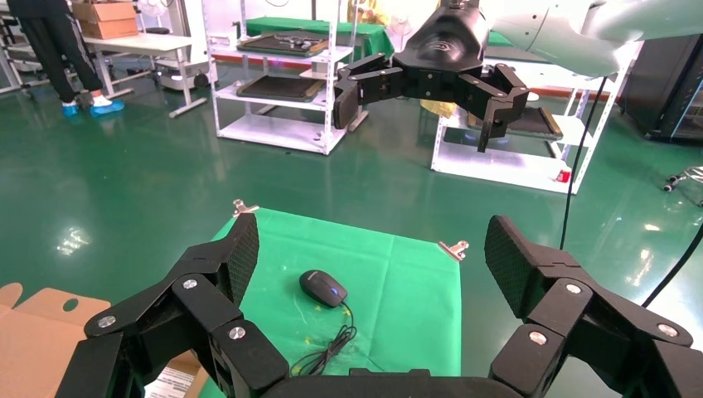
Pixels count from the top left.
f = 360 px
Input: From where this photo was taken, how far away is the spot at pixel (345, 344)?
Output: 0.635m.
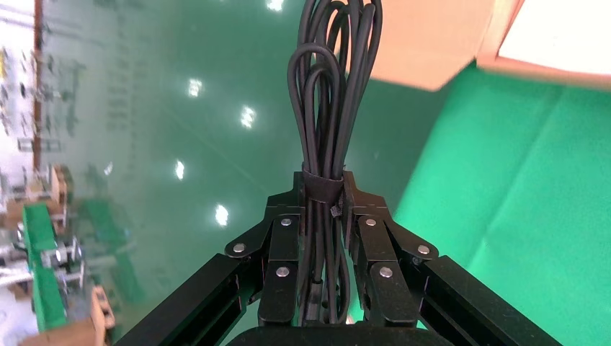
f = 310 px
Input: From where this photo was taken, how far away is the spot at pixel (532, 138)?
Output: 0.326m.
